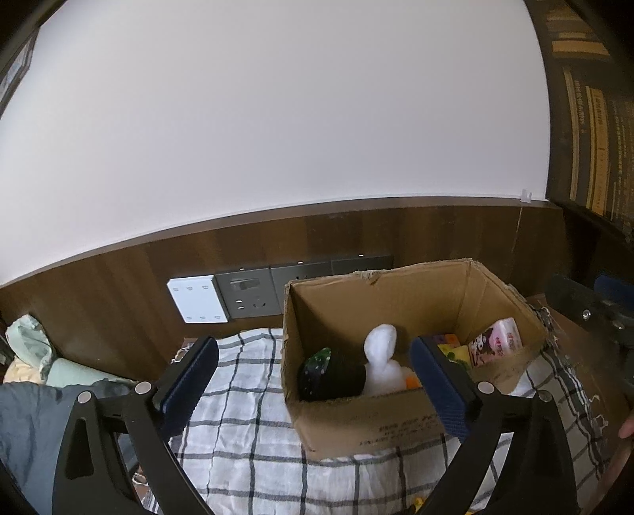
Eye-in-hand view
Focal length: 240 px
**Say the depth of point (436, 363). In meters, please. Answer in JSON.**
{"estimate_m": 0.082}

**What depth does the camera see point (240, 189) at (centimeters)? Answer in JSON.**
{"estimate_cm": 32.1}

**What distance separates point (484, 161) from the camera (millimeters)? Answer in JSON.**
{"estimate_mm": 292}

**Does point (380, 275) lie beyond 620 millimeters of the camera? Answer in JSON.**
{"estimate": false}

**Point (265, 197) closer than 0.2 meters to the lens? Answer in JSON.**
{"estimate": false}

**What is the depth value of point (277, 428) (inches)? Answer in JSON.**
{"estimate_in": 9.8}

